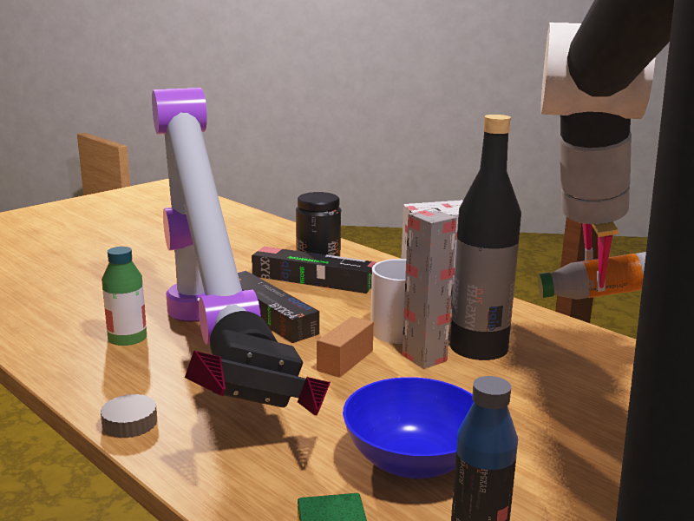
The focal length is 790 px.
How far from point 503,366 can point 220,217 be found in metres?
0.40

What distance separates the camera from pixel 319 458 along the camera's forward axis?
31.50 inches

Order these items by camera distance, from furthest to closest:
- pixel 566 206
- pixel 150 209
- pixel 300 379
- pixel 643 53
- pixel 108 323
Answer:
pixel 150 209
pixel 108 323
pixel 566 206
pixel 300 379
pixel 643 53

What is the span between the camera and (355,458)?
2.623 feet

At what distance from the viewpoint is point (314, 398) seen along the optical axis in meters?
0.77

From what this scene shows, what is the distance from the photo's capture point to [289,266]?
4.022 feet

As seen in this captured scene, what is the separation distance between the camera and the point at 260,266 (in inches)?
48.96

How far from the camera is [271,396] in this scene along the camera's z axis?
80.0cm

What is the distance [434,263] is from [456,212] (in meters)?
0.18

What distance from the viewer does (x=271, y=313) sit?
1062 millimetres

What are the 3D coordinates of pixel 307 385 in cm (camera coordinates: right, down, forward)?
(-3.9, 12.5, 79.0)

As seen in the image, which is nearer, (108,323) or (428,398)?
(428,398)

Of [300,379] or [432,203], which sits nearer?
[300,379]

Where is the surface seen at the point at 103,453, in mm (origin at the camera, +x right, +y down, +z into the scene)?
(-248, 196, 805)

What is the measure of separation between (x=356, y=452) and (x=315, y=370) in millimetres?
180

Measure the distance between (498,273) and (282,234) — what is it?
1.906ft

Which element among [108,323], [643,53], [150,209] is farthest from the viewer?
[150,209]

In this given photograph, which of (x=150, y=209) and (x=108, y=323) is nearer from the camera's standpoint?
(x=108, y=323)

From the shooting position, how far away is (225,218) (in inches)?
60.45

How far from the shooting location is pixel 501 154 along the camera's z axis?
36.71 inches

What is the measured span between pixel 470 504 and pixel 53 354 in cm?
59.5

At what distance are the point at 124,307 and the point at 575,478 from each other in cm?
57.8

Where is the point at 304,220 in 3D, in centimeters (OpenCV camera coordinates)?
(-6.6, -6.4, 125.0)
